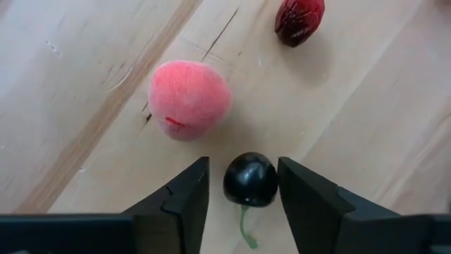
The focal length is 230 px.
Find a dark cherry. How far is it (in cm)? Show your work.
Location: (250, 179)
Edges: (223, 189), (268, 205)
Size in pixels = √((268 - 223)² + (205 - 189)²) = 48 px
Real size ≈ 2.1 cm
Depth = focal length × real size / size in pixels = 230 × 2.1 / 48 = 10.1 cm
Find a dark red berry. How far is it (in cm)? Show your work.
Location: (299, 20)
Edges: (275, 23), (320, 23)
Size in pixels = 320 - 275 = 45 px
Real size ≈ 1.9 cm
Depth = focal length × real size / size in pixels = 230 × 1.9 / 45 = 9.7 cm
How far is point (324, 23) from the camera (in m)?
0.11
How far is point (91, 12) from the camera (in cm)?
10.1
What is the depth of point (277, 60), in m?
0.11
